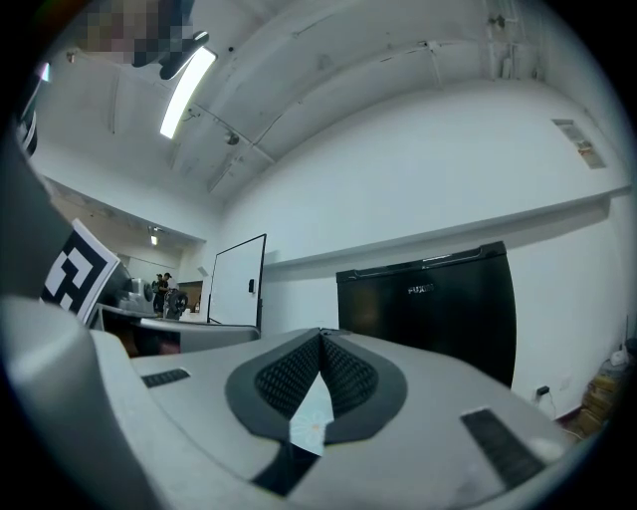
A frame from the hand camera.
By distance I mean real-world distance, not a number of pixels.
The spot at pixel (224, 211) is how far from the spot at pixel (324, 237)? about 2.80 m
Going by depth from the camera, is the spot at pixel (324, 237) the nearer one relative to the spot at pixel (215, 166)? Yes or no? yes
nearer the camera? the spot at pixel (203, 289) or the spot at pixel (201, 142) the spot at pixel (201, 142)
what is distance between the spot at pixel (302, 315) and the spot at pixel (215, 166) about 2.99 m
Say the depth of the spot at pixel (302, 315). about 1.20 m
